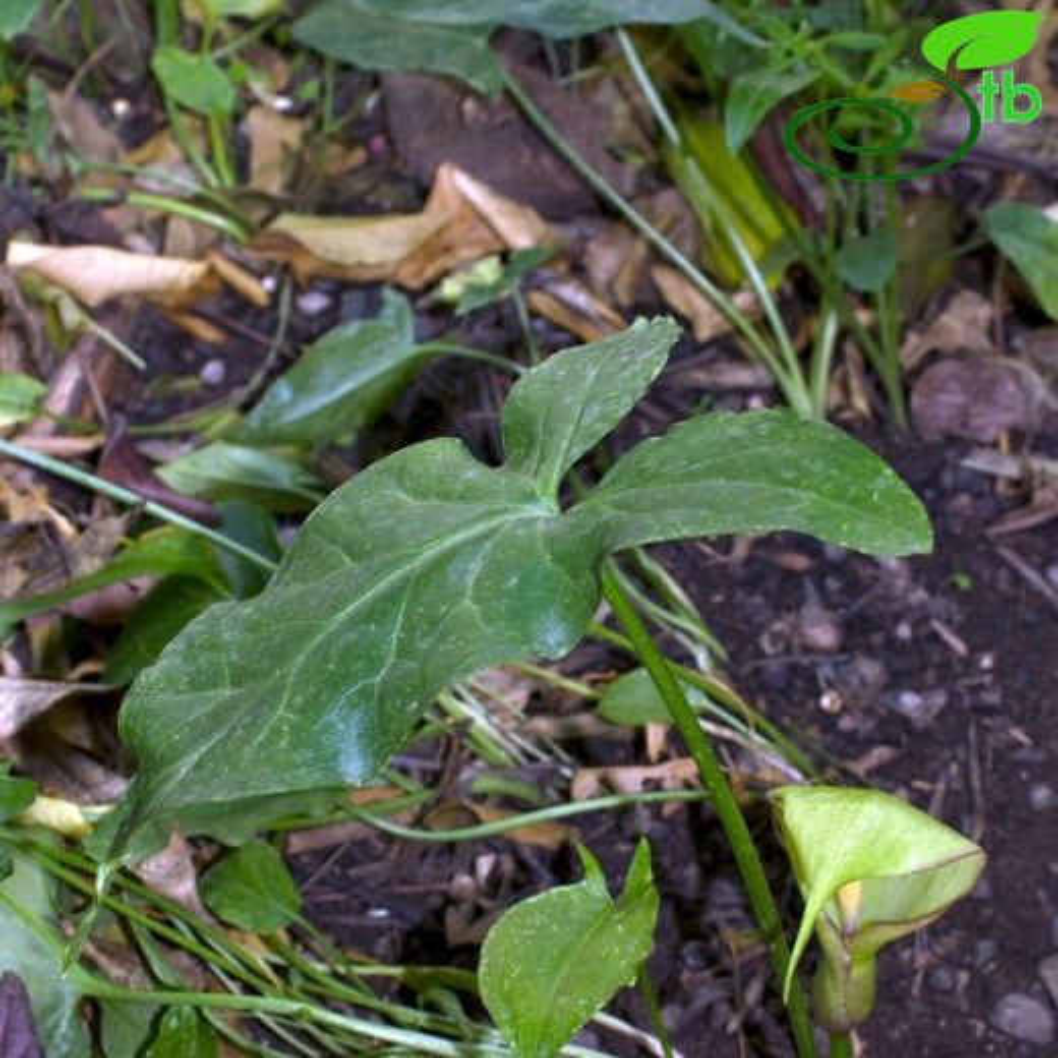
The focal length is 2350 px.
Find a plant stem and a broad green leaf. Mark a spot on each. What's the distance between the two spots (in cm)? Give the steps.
Plant stem: pixel (721, 806), depth: about 51.1 cm
Broad green leaf: pixel (468, 576), depth: about 48.7 cm
Offset in the image plane: about 7.4 cm
Depth offset = 51.1 - 48.7 = 2.4 cm
Straight-line distance = sqrt(offset in the image plane^2 + depth offset^2) = sqrt(7.4^2 + 2.4^2) = 7.8 cm
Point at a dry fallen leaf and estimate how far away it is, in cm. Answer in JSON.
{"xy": [405, 234], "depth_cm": 80.4}
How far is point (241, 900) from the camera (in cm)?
59.8
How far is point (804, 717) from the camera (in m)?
0.677
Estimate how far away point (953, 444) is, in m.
0.746
